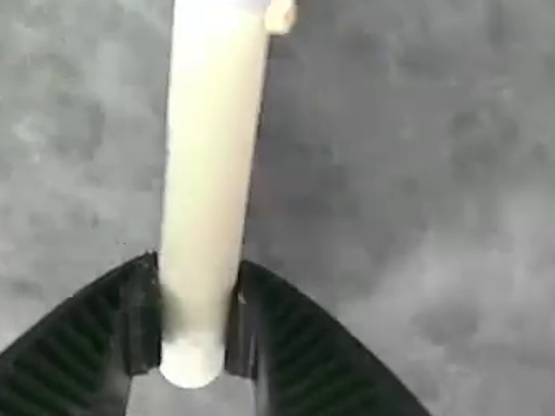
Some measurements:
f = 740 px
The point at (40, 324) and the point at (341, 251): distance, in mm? approx 49mm
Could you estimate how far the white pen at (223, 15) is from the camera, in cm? 8.8cm, roughly.
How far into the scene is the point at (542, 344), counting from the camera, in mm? The depth is 134mm.
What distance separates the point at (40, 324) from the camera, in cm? 10.7cm, roughly.
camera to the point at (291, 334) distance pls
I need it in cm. The point at (291, 334) sits about 11.1cm away.
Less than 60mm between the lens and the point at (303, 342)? no
